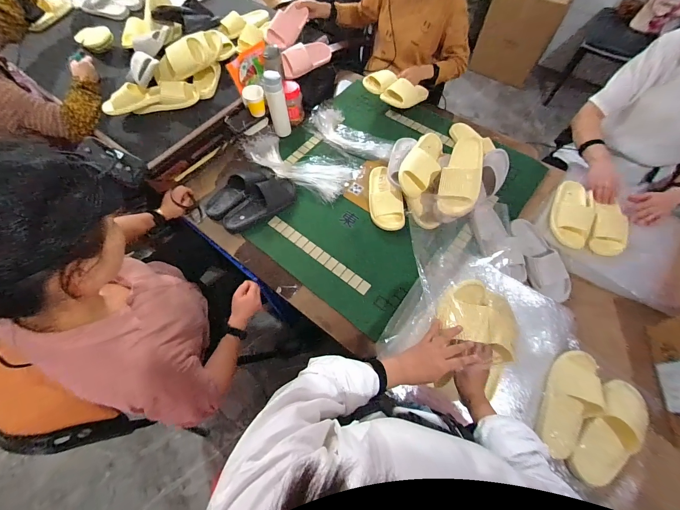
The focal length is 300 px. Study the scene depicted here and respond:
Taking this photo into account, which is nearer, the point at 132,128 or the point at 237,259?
the point at 237,259

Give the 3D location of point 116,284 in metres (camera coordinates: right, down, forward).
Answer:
(-0.442, 0.059, 0.587)

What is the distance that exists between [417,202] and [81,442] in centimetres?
104.2

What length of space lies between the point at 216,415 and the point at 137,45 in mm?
1355

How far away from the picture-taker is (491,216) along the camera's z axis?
89.7cm

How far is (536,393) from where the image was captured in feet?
2.223

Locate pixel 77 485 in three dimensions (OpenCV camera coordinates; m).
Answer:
(-1.002, 0.880, 1.128)

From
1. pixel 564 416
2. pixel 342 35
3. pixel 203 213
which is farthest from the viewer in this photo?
pixel 342 35

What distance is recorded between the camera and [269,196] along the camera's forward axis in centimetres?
93.8

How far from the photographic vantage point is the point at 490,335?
1.935 feet

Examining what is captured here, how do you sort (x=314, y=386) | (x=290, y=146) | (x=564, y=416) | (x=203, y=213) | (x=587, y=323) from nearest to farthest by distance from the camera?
1. (x=314, y=386)
2. (x=564, y=416)
3. (x=587, y=323)
4. (x=203, y=213)
5. (x=290, y=146)

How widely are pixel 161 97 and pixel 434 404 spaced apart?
1.229 meters

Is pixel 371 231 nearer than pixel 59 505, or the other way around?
pixel 371 231

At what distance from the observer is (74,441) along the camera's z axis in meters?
0.680

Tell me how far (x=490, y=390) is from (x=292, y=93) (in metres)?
1.066

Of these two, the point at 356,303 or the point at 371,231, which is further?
the point at 371,231

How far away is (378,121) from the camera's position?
115.5cm

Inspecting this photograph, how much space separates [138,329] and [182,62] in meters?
0.887

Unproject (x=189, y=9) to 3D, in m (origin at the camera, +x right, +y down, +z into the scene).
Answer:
(-0.529, -0.864, 1.043)

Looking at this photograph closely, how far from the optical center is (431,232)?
639 mm

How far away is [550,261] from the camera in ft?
2.588

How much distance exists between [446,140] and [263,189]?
651 mm

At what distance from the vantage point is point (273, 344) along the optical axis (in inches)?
54.37
